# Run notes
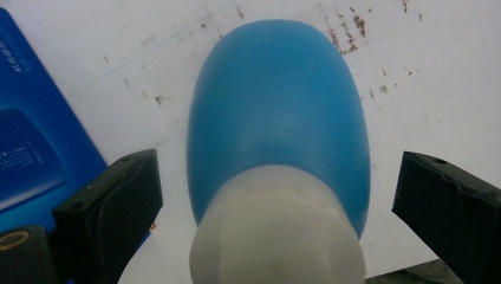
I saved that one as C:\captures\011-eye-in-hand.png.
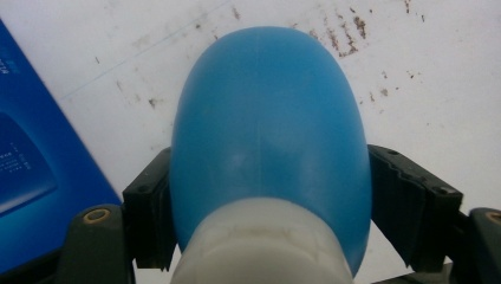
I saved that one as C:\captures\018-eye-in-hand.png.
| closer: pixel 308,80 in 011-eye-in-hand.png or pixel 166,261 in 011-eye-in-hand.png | pixel 308,80 in 011-eye-in-hand.png |
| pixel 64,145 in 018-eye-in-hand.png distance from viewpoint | 22.4 cm |
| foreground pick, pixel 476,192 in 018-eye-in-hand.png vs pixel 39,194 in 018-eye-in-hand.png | pixel 39,194 in 018-eye-in-hand.png |
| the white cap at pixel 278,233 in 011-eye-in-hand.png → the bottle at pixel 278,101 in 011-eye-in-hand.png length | 3.1 cm |
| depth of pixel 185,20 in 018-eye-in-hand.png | 20.3 cm |
